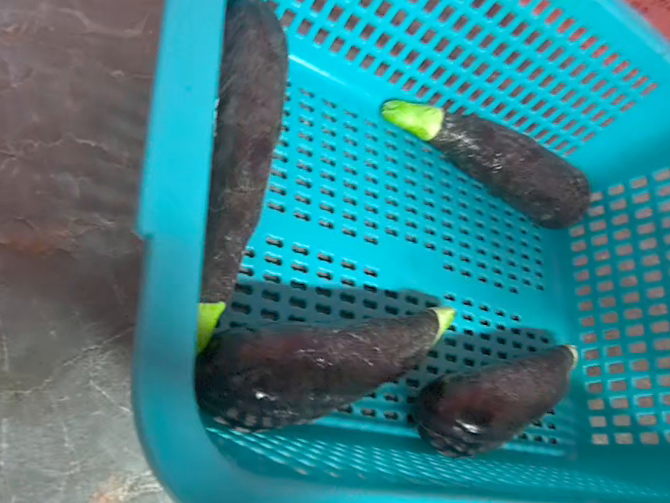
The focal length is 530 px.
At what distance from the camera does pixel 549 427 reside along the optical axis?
354 mm

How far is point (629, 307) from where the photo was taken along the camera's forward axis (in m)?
0.363

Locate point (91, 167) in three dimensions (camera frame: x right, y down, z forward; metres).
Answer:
(-0.106, -0.033, 0.225)

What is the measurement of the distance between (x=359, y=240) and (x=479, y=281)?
0.319 feet

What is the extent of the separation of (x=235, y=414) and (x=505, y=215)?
25.9cm

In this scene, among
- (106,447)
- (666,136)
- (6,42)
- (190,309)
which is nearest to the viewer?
(190,309)

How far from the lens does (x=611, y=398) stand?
351 mm

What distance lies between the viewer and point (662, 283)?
0.356 m

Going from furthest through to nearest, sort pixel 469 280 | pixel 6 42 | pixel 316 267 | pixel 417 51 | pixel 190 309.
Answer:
pixel 469 280
pixel 417 51
pixel 316 267
pixel 6 42
pixel 190 309

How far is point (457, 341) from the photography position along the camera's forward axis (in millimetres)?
320

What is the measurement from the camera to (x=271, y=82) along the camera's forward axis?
0.244 meters

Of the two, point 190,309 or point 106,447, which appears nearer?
point 190,309

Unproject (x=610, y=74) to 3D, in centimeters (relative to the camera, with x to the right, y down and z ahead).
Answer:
(16.4, -9.6, 35.2)

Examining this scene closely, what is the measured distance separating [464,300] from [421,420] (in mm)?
97

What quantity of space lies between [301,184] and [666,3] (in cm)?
43.9

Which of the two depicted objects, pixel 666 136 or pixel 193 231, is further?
pixel 666 136

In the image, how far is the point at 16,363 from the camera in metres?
0.182

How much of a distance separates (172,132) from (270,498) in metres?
0.086

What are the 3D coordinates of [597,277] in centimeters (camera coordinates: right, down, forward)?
(17.9, 2.0, 38.4)

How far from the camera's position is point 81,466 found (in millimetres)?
183

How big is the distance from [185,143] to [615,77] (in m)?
0.310

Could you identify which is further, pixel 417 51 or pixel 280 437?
pixel 417 51

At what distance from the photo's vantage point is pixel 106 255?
216 millimetres
